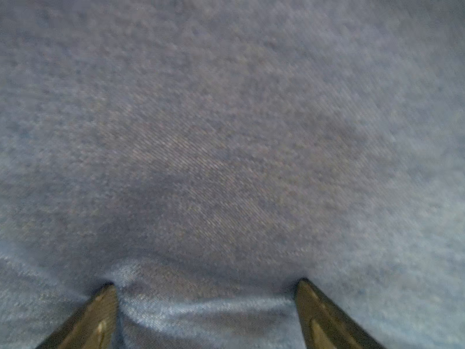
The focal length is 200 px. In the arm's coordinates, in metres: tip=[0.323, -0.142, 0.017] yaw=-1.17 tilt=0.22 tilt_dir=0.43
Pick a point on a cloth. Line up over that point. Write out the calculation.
Cloth: at (197, 151)
Spot straight below the gripper: (203, 281)
Error right in the picture: about -0.003 m
Error up in the picture: about 0.063 m
Picture right, in the arm's axes = (cos(yaw), sin(yaw)) = (cos(-1.17), sin(-1.17)) = (0.390, -0.921)
Picture up, in the arm's axes = (-sin(yaw), cos(yaw)) = (0.921, 0.390)
Move = error right * picture right + error up * picture up = -0.003 * (0.390, -0.921) + 0.063 * (0.921, 0.390) = (0.057, 0.027) m
Target = tip + move = (0.323, -0.142) + (0.057, 0.027) = (0.380, -0.115) m
Length of the move = sqrt(0.057^2 + 0.027^2) = 0.063 m
Lined up already (within 0.02 m)? 0.063 >= 0.02, so no
